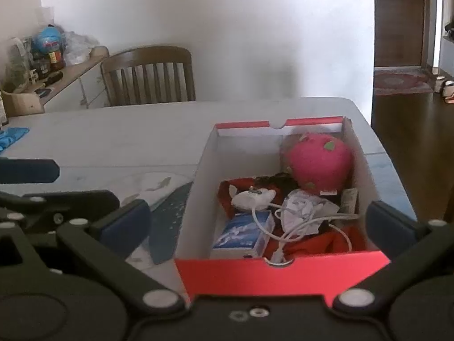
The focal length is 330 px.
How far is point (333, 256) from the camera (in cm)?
27.7
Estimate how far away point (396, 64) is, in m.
3.09
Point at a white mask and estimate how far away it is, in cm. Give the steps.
Pixel: (251, 200)
Opposite edges: (231, 199), (273, 199)
Apparent size = 273 − 231 = 42 px
True size ≈ 5.6 cm
Depth = focal length × true size ÷ apparent size = 330 × 5.6 ÷ 42 = 44.0 cm
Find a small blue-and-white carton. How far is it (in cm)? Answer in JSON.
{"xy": [241, 232], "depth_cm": 36.5}
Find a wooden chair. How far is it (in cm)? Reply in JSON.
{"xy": [148, 74], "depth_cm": 148.3}
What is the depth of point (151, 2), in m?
1.38
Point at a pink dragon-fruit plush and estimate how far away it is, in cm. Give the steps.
Pixel: (319, 162)
Opposite edges: (289, 147), (349, 177)
Apparent size = √((349 − 289)² + (177 − 147)²) = 67 px
True size ≈ 9.6 cm
Depth = focal length × true size ÷ apparent size = 330 × 9.6 ÷ 67 = 47.3 cm
